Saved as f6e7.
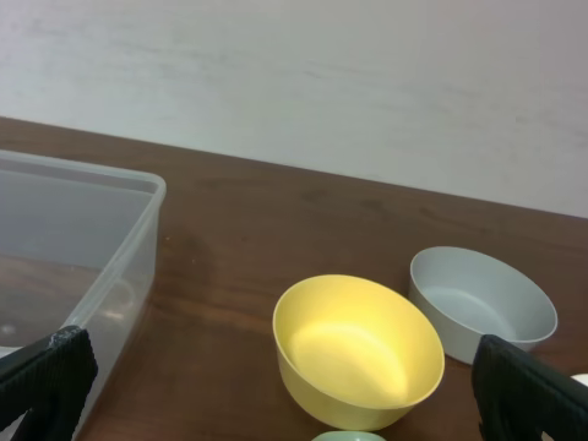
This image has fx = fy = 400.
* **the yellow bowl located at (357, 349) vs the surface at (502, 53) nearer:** The yellow bowl located at (357, 349).
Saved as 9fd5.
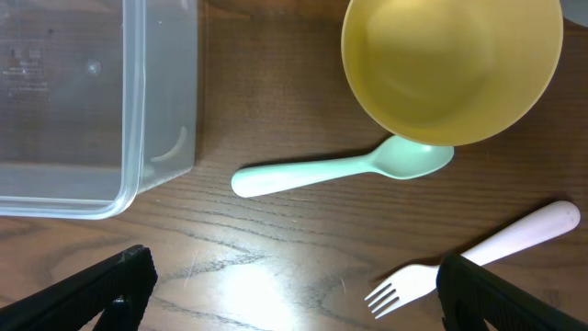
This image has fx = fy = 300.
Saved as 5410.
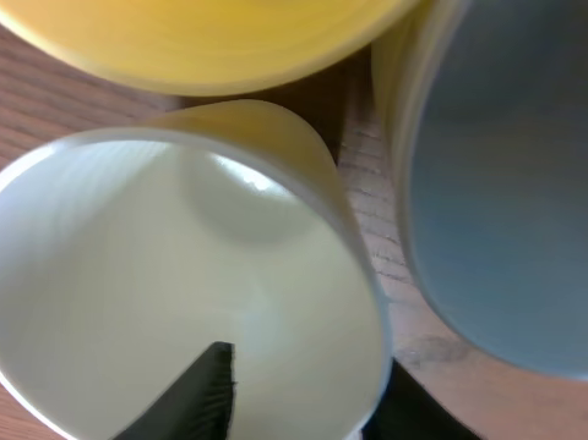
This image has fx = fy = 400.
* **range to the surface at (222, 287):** 14 cm.
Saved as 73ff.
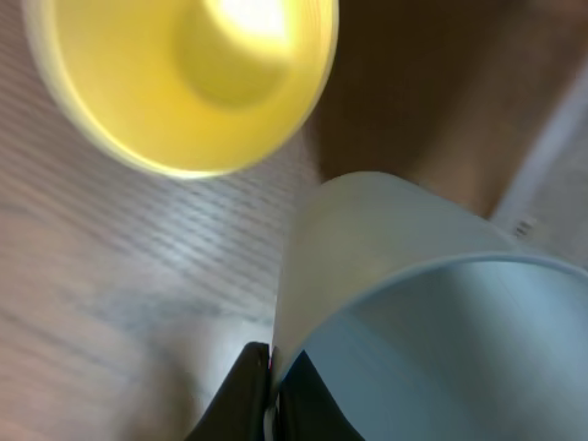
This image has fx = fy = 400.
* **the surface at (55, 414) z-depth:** 24 cm.
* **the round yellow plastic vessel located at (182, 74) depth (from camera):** 17 cm.
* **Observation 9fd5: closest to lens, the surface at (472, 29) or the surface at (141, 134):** The surface at (141, 134).
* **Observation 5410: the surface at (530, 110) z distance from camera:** 13 cm.
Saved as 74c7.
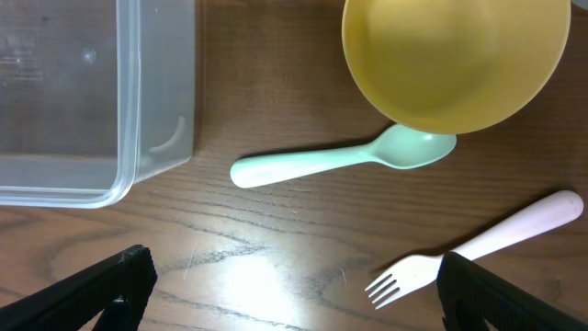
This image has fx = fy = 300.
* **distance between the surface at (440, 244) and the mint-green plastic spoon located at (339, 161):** 10 cm.
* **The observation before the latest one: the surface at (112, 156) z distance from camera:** 19 cm.
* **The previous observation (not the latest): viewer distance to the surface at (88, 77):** 10 cm.
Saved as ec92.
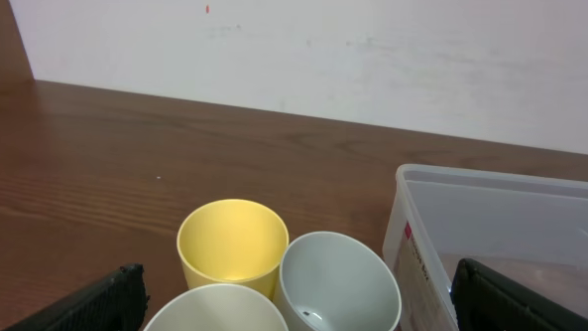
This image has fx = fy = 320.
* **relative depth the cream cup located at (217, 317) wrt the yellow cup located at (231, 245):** -8 cm.
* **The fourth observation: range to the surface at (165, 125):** 12 cm.
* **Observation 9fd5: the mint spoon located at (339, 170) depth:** 22 cm.
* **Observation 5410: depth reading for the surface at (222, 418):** 8 cm.
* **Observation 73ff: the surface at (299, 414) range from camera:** 6 cm.
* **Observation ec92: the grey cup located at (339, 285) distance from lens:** 25 cm.
